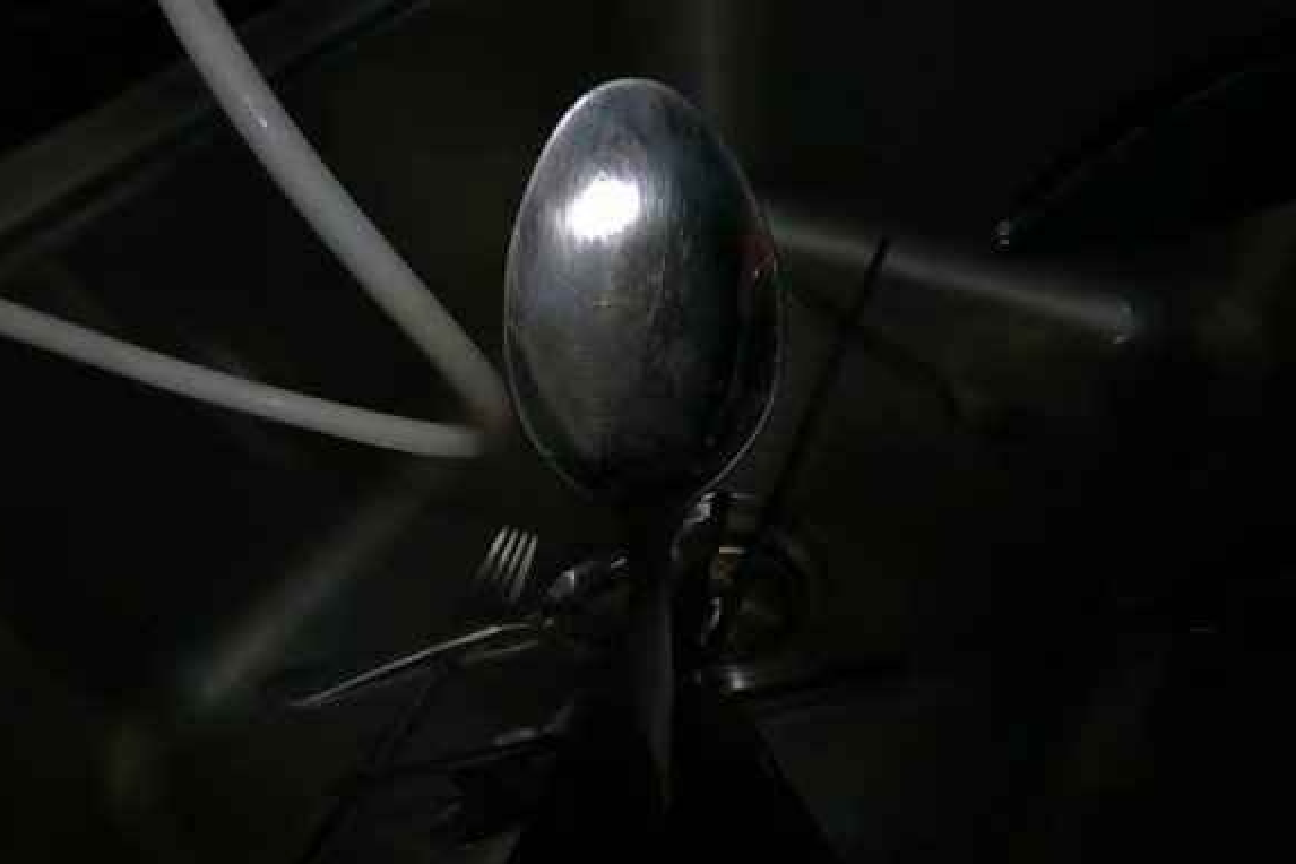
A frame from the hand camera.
I need the width of the spoon bowl. Give it in centimetres. Digits only.

4

How far does the spoon bowl extend at its longest, in centimetres? Digits only.

5

